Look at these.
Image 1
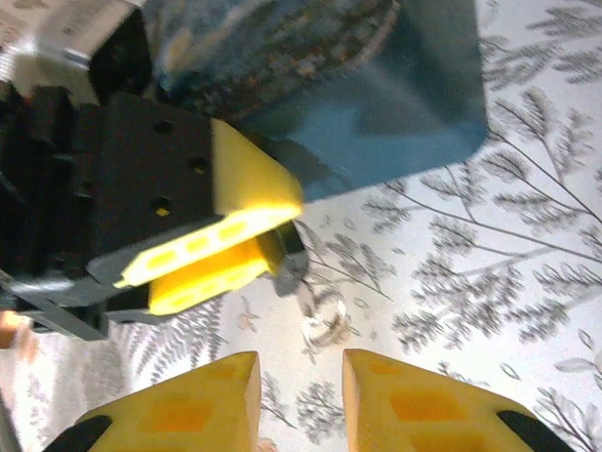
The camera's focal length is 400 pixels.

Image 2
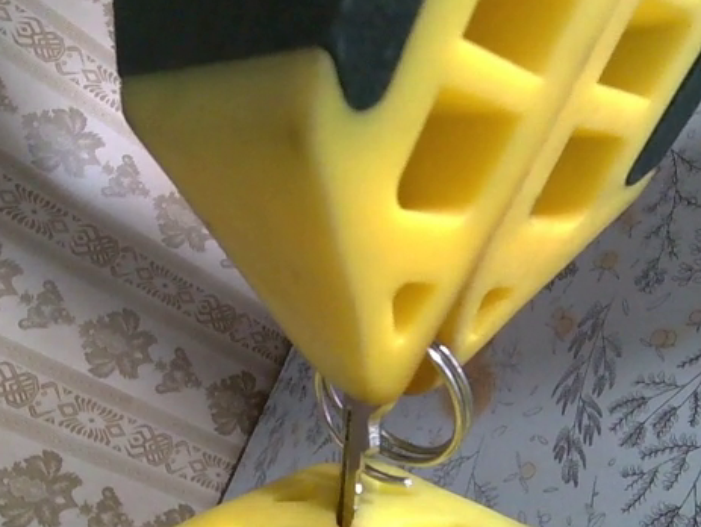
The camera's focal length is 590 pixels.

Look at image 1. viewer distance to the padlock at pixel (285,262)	0.14 m
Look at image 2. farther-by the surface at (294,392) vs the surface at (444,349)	0.51 m
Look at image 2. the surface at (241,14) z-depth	0.04 m
